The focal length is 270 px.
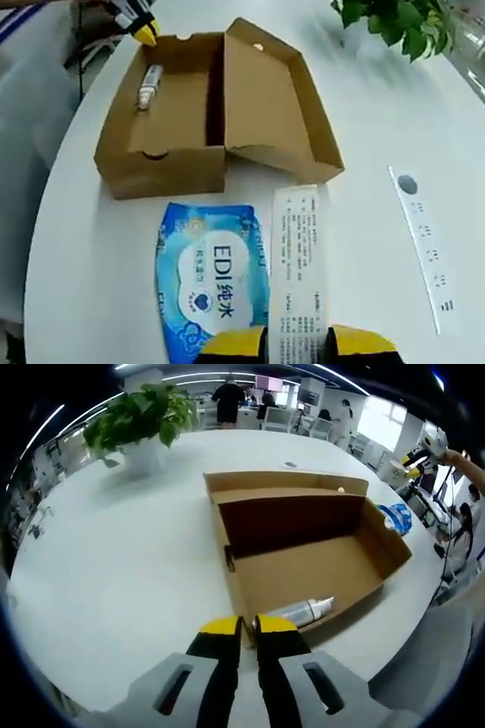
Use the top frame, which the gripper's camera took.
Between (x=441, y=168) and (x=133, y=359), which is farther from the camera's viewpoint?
(x=441, y=168)

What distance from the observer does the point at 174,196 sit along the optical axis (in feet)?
1.130

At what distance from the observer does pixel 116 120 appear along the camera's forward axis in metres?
0.335

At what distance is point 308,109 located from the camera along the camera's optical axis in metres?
0.420

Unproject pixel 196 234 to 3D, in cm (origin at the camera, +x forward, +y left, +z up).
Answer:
(27.7, 5.0, -5.4)

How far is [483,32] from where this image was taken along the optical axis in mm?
3016

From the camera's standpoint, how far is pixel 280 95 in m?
0.424

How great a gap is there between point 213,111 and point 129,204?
201mm

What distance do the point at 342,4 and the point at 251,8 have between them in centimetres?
34.6

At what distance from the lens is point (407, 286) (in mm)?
284

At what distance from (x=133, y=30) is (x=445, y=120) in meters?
0.716

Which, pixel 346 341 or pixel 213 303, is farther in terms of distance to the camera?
pixel 213 303

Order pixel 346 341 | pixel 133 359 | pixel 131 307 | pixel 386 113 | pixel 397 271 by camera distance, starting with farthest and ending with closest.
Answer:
pixel 386 113 > pixel 397 271 > pixel 131 307 > pixel 133 359 > pixel 346 341

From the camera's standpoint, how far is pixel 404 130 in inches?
18.19

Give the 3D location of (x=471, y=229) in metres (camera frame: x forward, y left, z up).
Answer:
(0.339, -0.404, -0.076)

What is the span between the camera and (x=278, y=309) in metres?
0.110

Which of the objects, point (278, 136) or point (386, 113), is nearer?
point (278, 136)

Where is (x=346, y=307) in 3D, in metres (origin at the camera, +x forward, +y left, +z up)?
(0.270, -0.119, -0.148)

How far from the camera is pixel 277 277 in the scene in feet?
0.390

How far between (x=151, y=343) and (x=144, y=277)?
76 mm

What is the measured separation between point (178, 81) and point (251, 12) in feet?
1.490

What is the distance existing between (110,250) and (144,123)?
213 mm

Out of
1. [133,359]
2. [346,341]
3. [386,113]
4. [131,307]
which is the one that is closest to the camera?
[346,341]
